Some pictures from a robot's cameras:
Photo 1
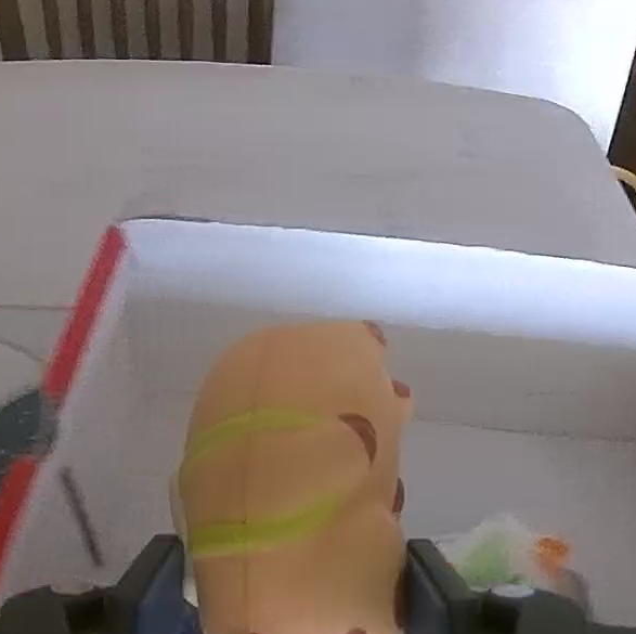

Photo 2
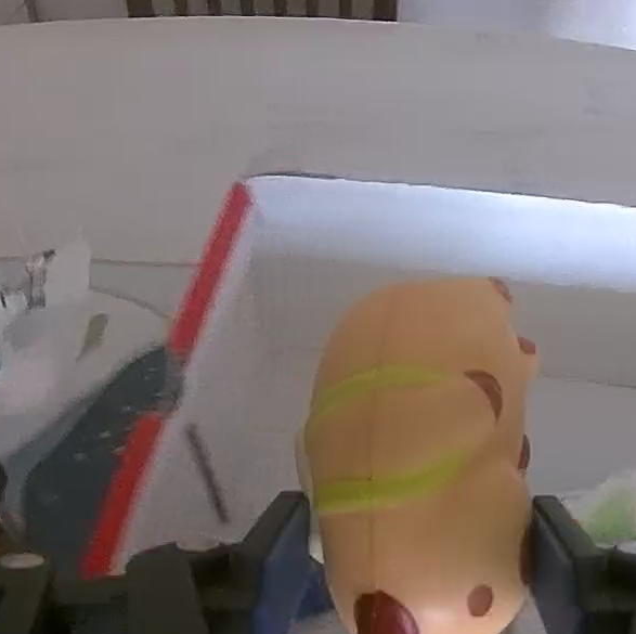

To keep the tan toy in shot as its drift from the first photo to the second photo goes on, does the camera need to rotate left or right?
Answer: right
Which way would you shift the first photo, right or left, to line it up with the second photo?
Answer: right
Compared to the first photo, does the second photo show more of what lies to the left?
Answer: yes
